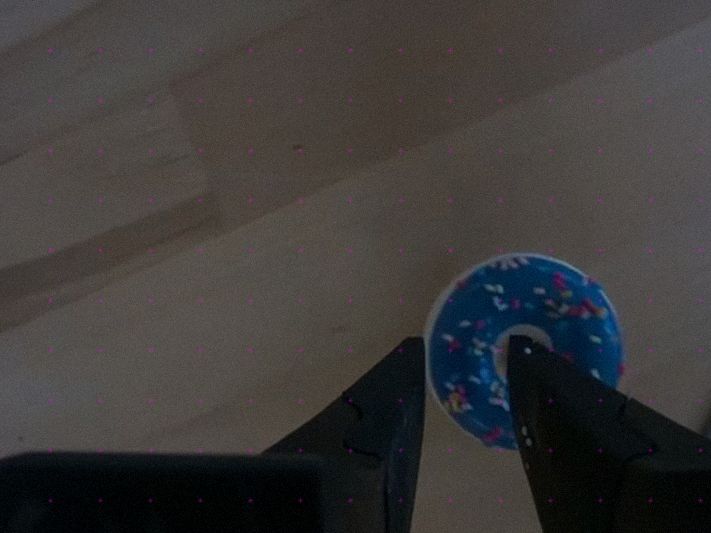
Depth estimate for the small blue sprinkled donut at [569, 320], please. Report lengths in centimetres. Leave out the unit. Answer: 10.1
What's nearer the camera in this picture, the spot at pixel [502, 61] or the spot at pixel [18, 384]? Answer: spot at pixel [502, 61]
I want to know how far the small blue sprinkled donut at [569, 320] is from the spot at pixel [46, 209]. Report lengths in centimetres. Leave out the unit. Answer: 14.4
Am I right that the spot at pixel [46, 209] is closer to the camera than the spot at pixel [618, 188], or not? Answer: no
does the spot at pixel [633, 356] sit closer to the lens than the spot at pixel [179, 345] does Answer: yes
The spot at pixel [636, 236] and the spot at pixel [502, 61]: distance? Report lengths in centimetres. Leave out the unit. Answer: 5.8
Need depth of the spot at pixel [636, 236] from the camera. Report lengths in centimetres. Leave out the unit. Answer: 11.8
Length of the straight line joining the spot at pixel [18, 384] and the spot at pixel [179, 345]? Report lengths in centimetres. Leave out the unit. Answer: 5.0
